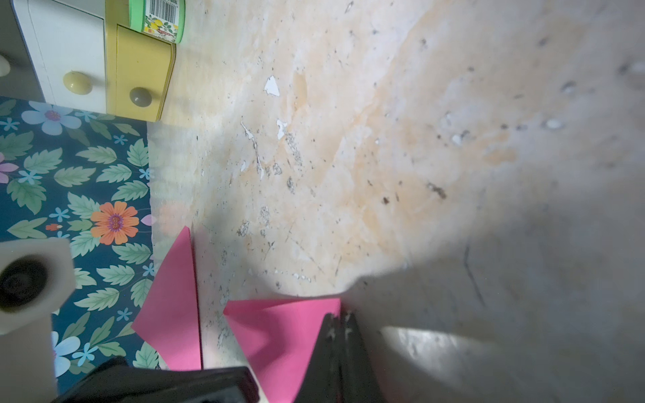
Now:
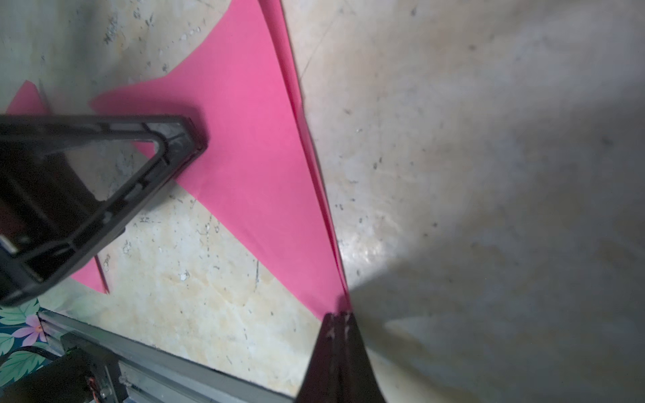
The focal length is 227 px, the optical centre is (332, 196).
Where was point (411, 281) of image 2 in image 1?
out of view
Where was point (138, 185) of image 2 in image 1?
moved
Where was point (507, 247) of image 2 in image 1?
out of view
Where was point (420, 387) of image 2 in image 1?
out of view
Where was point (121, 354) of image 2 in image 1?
out of view
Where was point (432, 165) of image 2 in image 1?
out of view
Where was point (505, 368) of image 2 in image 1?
out of view
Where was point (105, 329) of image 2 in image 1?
out of view
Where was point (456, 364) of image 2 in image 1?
out of view
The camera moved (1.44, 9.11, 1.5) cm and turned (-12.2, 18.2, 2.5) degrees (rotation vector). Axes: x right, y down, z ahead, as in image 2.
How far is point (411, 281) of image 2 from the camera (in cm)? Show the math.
Same point in image 1: out of view, so can't triangulate
Estimated depth ~ 7.8 cm
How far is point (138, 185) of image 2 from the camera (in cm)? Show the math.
Same point in image 1: it moved, so can't triangulate
Estimated depth ~ 9.7 cm
